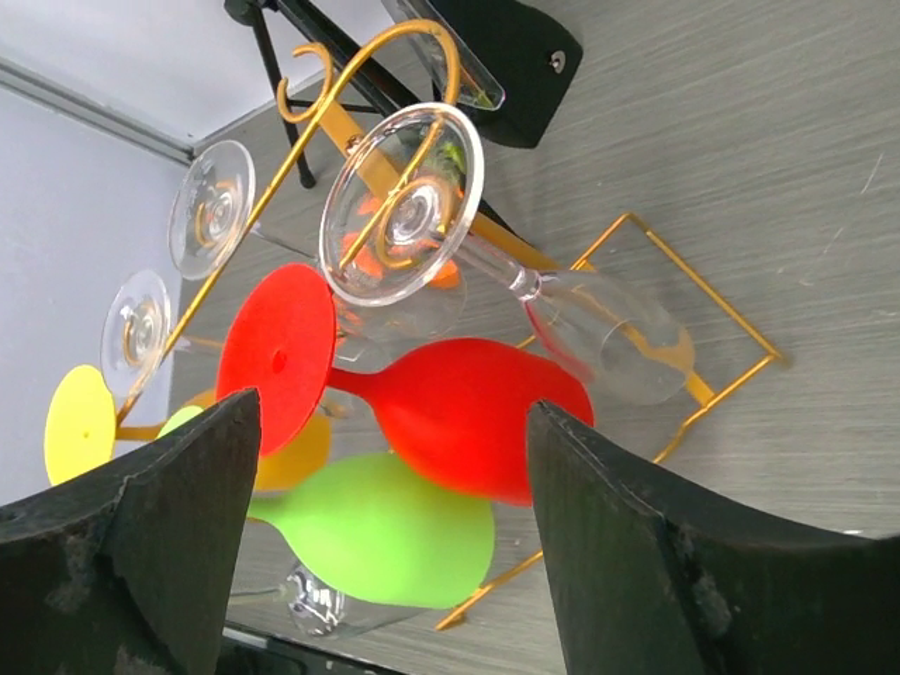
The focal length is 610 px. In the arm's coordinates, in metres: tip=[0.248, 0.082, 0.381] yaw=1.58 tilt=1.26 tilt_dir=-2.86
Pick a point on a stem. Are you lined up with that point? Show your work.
Stem: pixel (481, 253)
Spot straight below the gripper: (738, 476)
Gap right in the picture ≈ -0.020 m
Gap up in the picture ≈ 0.073 m
Picture right, in the arm's axes = (cos(yaw), sin(yaw)) = (cos(1.58), sin(1.58)) = (-0.009, 1.000)
Picture up, in the arm's axes = (-sin(yaw), cos(yaw)) = (-1.000, -0.009)
Move = gap right × picture right + gap up × picture up = -0.020 × (-0.009, 1.000) + 0.073 × (-1.000, -0.009) = (-0.073, -0.021) m
Target = tip + move = (0.248, 0.082) + (-0.073, -0.021) = (0.175, 0.061) m
Distance to move = √((-0.073)² + (-0.021)²) = 0.076 m
Lined up (within 0.02 m)? 0.076 ≥ 0.02, so no
